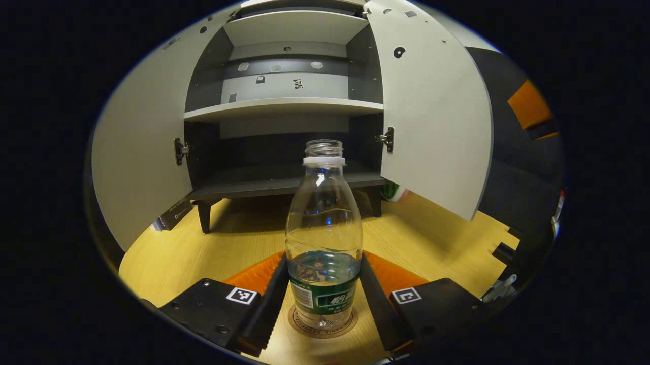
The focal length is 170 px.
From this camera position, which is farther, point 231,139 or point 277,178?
point 231,139

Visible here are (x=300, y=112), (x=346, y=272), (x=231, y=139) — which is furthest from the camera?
(x=231, y=139)

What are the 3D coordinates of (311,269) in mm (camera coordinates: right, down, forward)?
(-9, 68, 101)

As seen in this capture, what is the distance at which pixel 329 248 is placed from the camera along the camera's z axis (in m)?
0.103

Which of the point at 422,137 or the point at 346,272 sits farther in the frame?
the point at 422,137

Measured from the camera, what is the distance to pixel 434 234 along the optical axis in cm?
32.1

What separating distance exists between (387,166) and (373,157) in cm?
7.5

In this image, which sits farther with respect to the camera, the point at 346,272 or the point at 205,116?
the point at 205,116

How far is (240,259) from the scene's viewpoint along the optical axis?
253 mm

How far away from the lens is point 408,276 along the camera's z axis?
87 mm

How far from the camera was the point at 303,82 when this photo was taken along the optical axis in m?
0.502

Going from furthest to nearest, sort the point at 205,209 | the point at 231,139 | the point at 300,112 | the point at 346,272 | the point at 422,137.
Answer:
the point at 231,139 → the point at 300,112 → the point at 205,209 → the point at 422,137 → the point at 346,272

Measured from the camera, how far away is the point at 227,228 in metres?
0.342

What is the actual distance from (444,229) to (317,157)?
426mm

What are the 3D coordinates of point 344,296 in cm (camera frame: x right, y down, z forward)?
(1.7, 10.4, 10.3)

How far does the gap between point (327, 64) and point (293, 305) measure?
82.3 cm

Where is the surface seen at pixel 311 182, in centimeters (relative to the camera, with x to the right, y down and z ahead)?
(-0.9, -0.2, 10.9)

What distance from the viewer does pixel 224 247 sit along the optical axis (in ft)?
0.911

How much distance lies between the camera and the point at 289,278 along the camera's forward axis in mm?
115

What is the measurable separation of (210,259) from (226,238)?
0.264 ft

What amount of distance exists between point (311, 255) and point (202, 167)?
0.401 metres

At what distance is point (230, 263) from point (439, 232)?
486mm

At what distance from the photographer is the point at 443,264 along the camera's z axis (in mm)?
223
